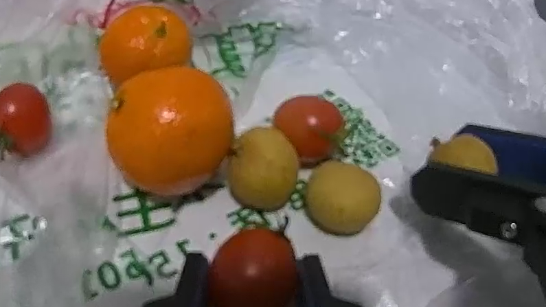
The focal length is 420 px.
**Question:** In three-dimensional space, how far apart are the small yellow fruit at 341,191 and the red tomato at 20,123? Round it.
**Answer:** ~5 in

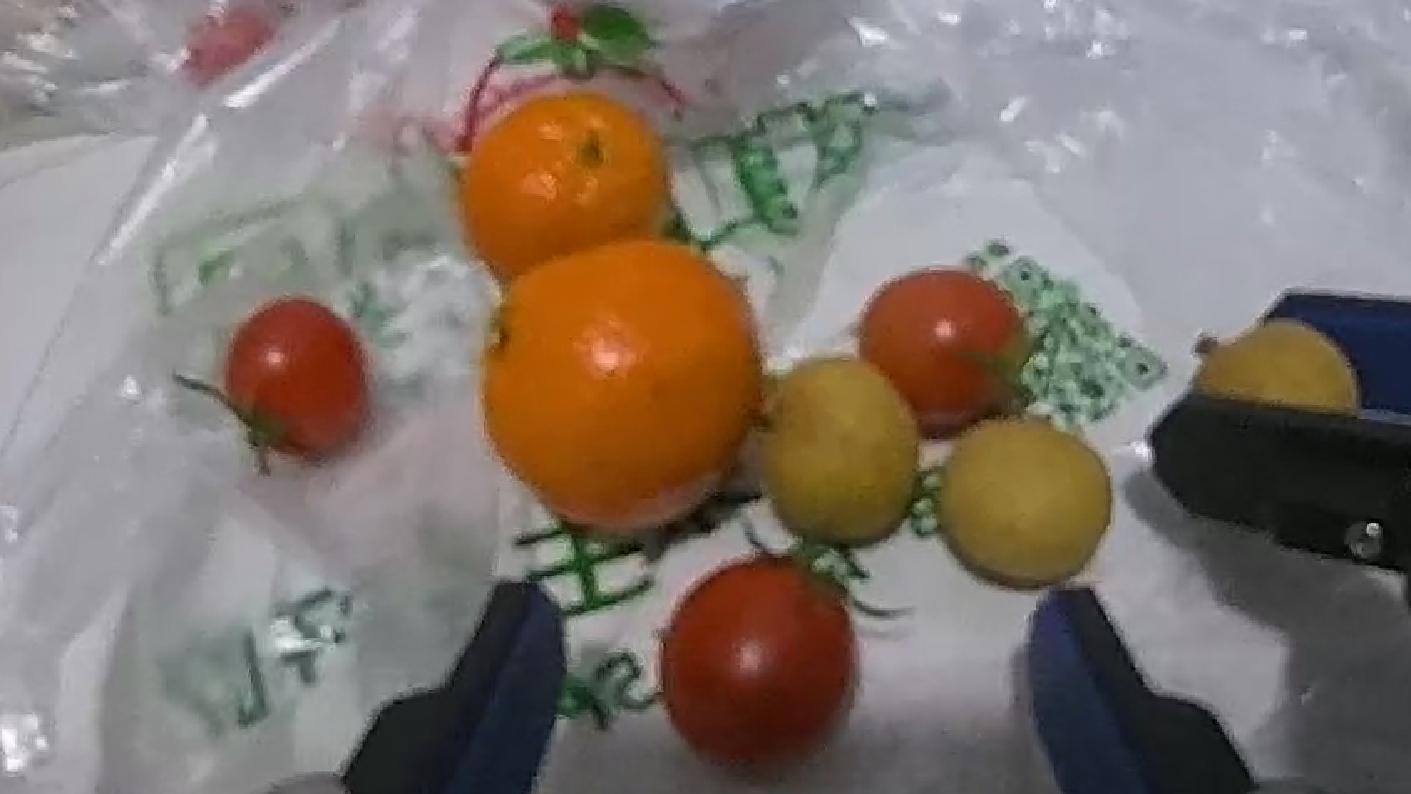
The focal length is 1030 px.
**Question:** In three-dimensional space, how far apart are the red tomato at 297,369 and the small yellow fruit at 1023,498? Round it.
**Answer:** ~5 in

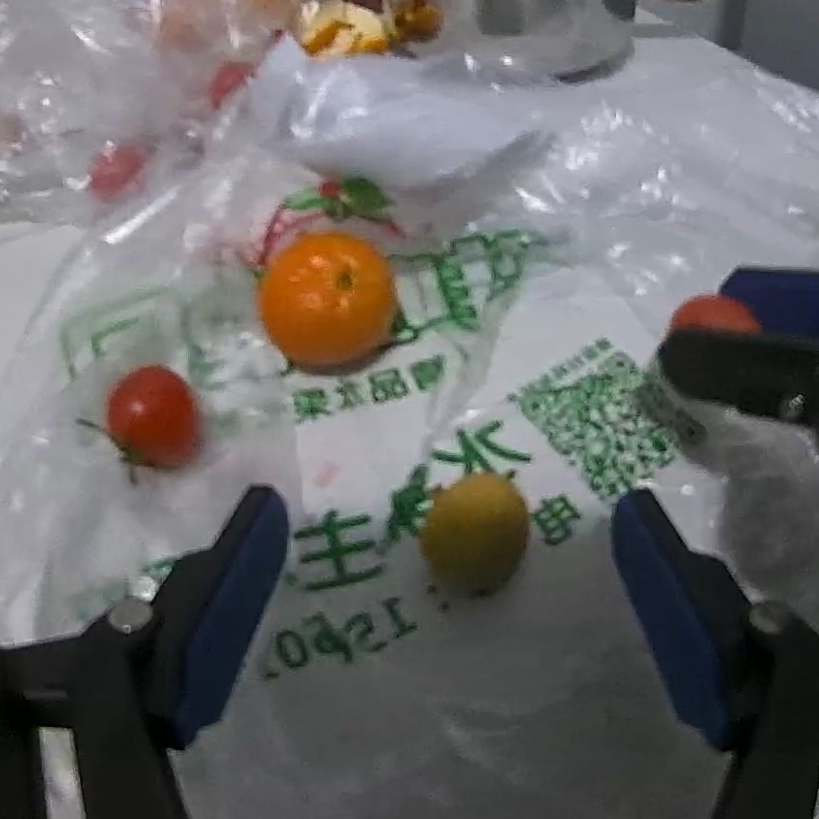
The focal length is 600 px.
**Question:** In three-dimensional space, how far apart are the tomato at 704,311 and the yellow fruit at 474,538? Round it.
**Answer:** ~3 in

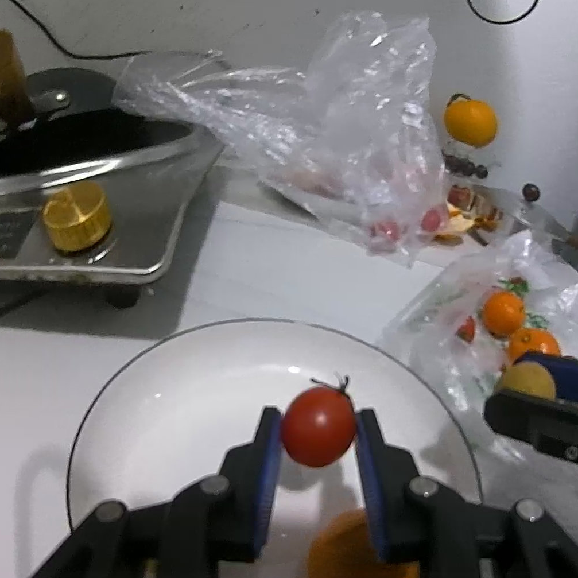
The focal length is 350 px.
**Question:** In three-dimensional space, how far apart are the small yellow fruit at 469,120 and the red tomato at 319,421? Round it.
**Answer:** ~23 in

